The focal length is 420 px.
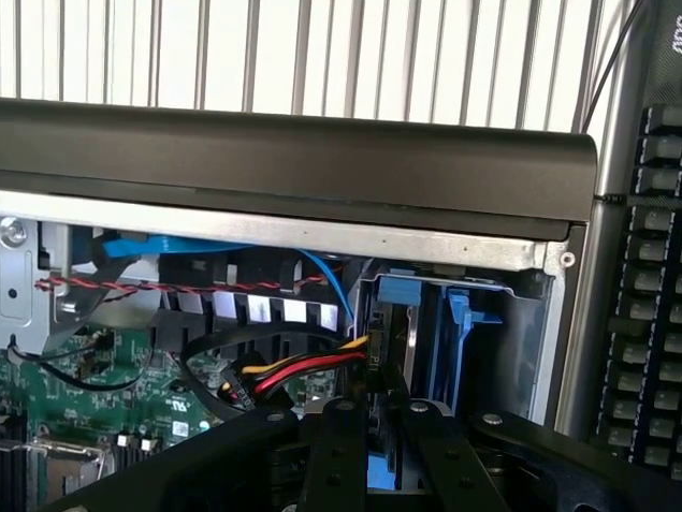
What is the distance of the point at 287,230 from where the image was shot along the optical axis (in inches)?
6.04

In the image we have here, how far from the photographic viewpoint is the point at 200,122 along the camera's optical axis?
156 millimetres

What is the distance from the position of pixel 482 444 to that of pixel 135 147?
0.499 feet

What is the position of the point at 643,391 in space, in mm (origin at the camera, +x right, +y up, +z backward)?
(200, -89, -275)

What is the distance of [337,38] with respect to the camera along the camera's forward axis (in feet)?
1.040

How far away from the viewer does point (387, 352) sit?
17.3 centimetres

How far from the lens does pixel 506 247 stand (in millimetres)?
143

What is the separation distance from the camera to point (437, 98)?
311 millimetres

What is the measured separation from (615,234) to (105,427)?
423 millimetres

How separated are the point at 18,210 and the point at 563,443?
0.205m

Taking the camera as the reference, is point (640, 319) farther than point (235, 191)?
Yes

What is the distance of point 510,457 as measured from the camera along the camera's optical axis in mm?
96

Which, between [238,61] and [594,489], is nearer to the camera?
[594,489]

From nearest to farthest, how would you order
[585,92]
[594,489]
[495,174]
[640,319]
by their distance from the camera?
1. [594,489]
2. [495,174]
3. [640,319]
4. [585,92]

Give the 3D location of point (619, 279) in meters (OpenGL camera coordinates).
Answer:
(0.186, -0.016, -0.280)

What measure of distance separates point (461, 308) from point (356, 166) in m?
0.077

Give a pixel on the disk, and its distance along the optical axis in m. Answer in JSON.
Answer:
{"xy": [389, 347], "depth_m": 0.173}

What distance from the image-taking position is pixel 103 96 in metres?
0.342
